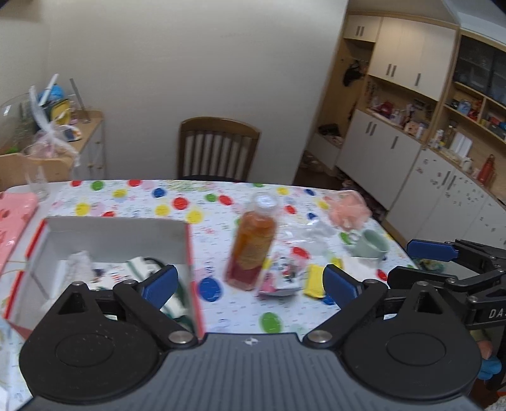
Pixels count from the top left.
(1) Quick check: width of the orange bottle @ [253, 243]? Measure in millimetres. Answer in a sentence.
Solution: The span of the orange bottle @ [253, 243] from edge to edge is 58 millimetres.
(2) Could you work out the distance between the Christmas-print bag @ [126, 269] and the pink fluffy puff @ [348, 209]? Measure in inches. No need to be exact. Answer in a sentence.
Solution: Taking depth into account, the Christmas-print bag @ [126, 269] and the pink fluffy puff @ [348, 209] are 22 inches apart.
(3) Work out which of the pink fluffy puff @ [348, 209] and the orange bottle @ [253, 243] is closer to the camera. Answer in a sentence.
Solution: Of the pink fluffy puff @ [348, 209] and the orange bottle @ [253, 243], the shallower in depth is the orange bottle.
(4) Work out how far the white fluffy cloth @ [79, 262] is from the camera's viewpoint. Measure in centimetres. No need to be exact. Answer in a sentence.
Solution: Seen from the camera, the white fluffy cloth @ [79, 262] lies at a depth of 31 centimetres.
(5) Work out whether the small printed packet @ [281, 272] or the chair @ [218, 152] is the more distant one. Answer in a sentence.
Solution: As for the small printed packet @ [281, 272] and the chair @ [218, 152], the farther away is the chair.
